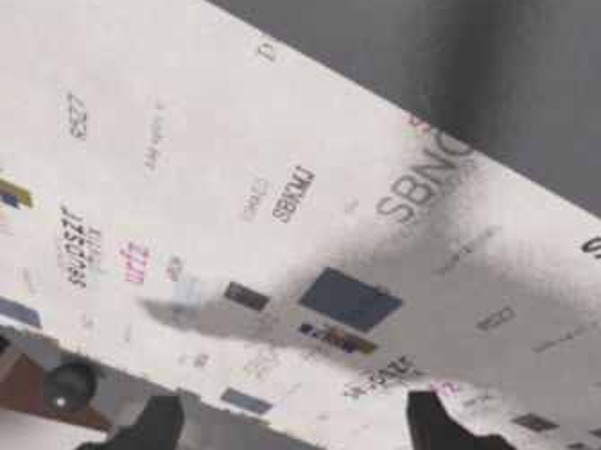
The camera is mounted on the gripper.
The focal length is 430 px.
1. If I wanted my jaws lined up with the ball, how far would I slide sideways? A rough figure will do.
left: 121 mm
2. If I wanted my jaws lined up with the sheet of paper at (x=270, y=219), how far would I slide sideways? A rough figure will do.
left: 5 mm
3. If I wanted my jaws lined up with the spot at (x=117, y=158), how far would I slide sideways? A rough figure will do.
left: 43 mm
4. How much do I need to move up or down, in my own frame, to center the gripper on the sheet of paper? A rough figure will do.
up: 68 mm
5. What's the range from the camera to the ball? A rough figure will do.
222 mm
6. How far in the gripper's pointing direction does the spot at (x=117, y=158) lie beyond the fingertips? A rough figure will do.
9 mm
